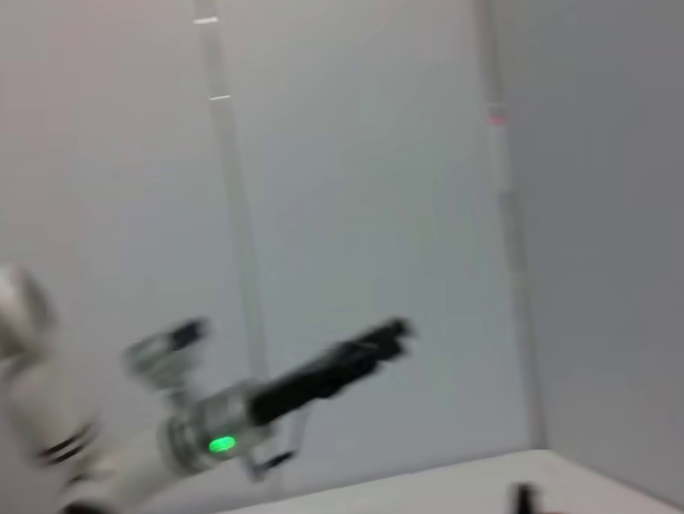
Question: Next: point (541, 497) or point (427, 47), which is closer to the camera?
Answer: Point (541, 497).

Question: Please verify whether the lens is less than 20 inches from point (565, 195). Answer yes or no.
Answer: No.

Question: Can you estimate how far point (336, 409) is from point (565, 195)? Round it.
Answer: 17 inches.

Question: What distance separates point (328, 8) from the camera? Round it.
Answer: 37 inches.

Question: How far away does point (336, 409) sit from the point where this was shot? Round it.
Answer: 38 inches.

Question: Determine the distance from point (297, 473) to point (328, 8). Round it.
Answer: 25 inches.

